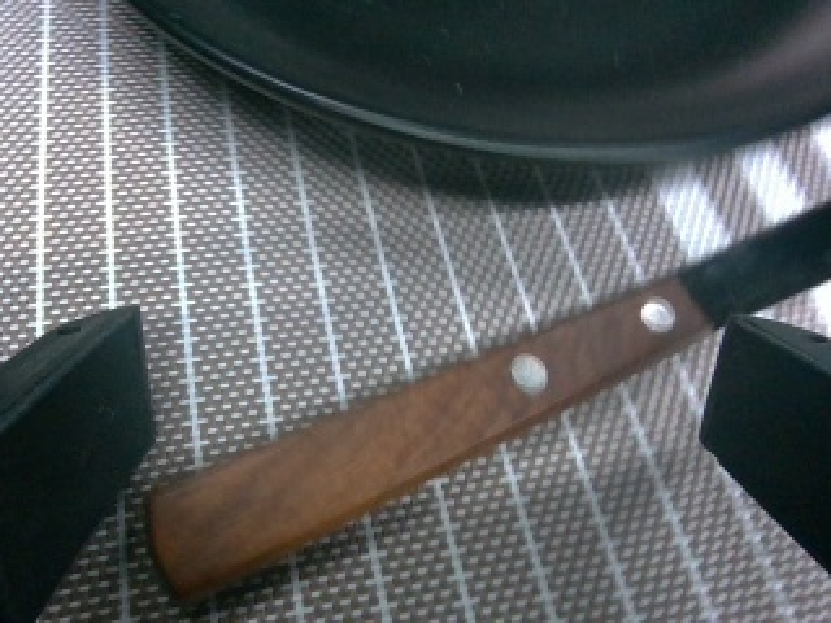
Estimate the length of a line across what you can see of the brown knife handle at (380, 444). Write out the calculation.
Physical size ≈ 9.6 cm
Edges: (153, 554), (689, 296)
Apparent size = sqrt((689 - 153)^2 + (554 - 296)^2) = 595 px
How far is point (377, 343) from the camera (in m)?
0.105
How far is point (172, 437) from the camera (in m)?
0.095
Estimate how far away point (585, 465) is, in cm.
9.8
